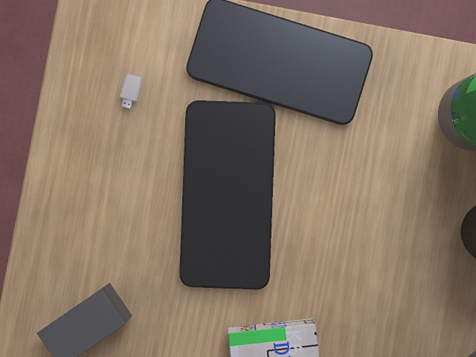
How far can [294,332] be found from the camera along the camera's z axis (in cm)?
63.8

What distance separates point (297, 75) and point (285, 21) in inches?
1.75

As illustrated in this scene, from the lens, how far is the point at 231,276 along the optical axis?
658 mm

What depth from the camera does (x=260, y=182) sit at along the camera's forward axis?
2.163 ft

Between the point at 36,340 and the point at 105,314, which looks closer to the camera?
the point at 105,314

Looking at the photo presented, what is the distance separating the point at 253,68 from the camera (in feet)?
2.167

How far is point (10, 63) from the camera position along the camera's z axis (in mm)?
1532

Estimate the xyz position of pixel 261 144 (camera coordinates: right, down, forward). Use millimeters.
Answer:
(19, -27, 660)

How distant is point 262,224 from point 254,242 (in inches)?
0.62

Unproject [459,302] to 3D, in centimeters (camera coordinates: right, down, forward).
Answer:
(18.1, 10.1, 66.6)

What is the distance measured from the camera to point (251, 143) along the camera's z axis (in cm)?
66.0

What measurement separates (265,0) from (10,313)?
1004 millimetres

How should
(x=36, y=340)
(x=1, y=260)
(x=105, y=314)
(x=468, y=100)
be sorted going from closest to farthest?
(x=468, y=100) < (x=105, y=314) < (x=36, y=340) < (x=1, y=260)

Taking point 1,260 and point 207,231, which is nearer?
point 207,231

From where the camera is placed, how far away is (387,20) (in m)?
1.533

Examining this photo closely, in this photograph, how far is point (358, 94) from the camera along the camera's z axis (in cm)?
66.0

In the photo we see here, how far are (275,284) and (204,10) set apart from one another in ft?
0.755
